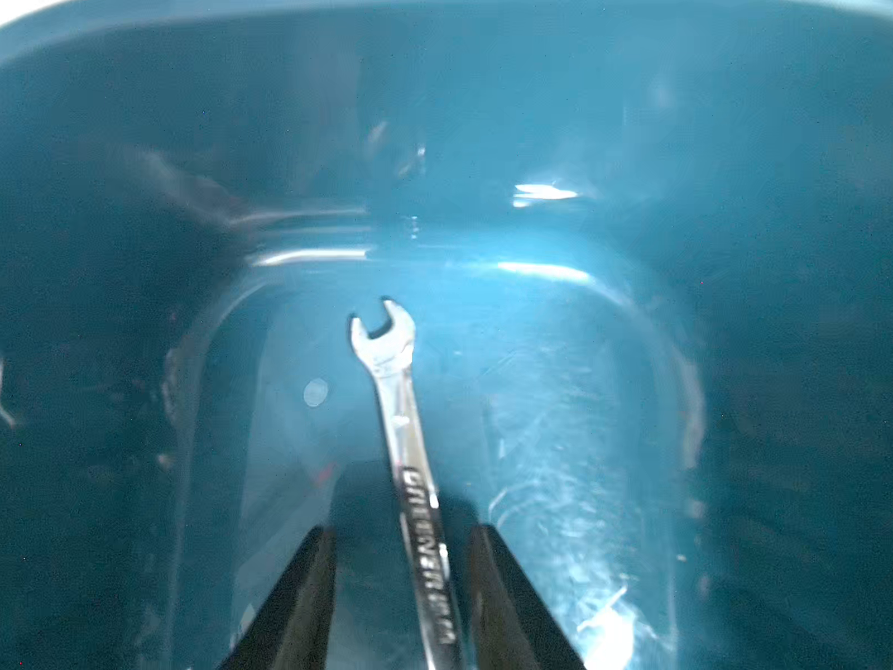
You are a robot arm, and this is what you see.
How far off is the small chromed wrench at x=384, y=352 from whoever took this picture? Don't use digits. ten centimetres
What left/right and up/down correction puts the small chromed wrench at x=384, y=352 dead ahead of the jaws? Don't use digits. left: one centimetre, up: four centimetres
